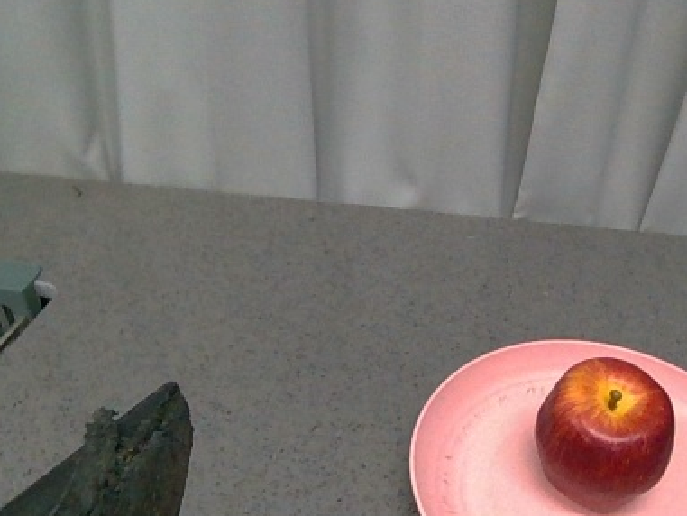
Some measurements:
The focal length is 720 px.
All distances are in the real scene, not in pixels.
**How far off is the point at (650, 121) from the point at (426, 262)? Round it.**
Just about 0.25 m.

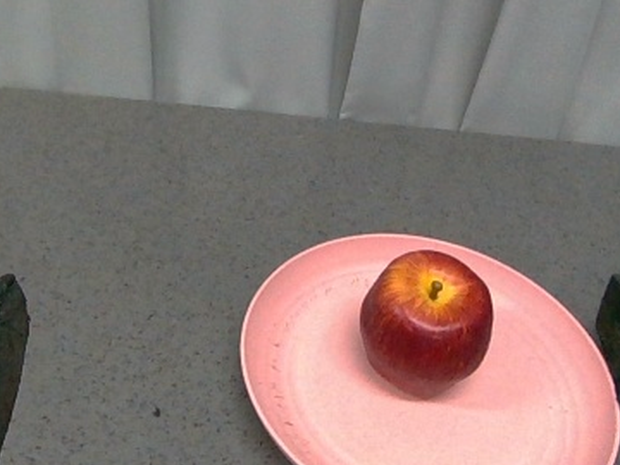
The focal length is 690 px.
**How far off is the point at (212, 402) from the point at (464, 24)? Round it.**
Just about 0.44 m.

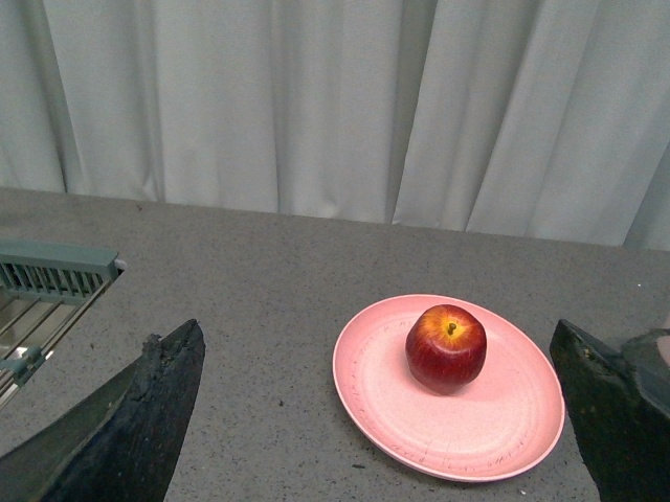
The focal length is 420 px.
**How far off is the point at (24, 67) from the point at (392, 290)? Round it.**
Just about 0.68 m.

